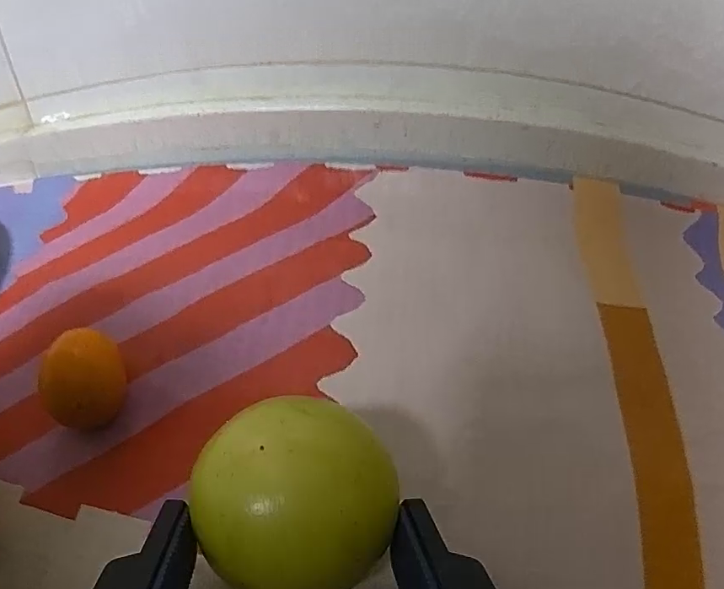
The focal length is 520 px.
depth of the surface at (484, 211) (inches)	9.2
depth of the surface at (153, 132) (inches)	10.0
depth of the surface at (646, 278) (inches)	8.4
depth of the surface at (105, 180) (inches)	10.5
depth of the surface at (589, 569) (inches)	4.8
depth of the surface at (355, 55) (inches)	9.2
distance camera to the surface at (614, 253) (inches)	8.7
